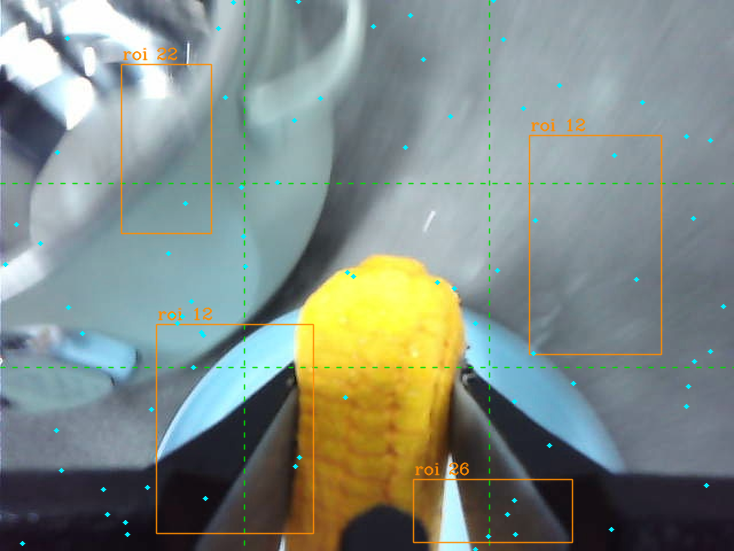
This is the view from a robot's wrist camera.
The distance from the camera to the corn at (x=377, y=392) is 102 millimetres.
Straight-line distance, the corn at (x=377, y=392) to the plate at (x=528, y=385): 144 millimetres.
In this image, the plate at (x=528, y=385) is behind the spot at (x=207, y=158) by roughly 63 millimetres.
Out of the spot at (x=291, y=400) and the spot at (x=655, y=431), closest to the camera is the spot at (x=291, y=400).
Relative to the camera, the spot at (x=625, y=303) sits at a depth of 247 millimetres.
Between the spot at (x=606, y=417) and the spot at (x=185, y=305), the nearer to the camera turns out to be the spot at (x=185, y=305).
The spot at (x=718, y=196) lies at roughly 257 millimetres from the camera.
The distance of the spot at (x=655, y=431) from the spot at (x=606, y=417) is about 20 millimetres.
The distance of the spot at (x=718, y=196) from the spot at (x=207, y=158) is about 241 millimetres.
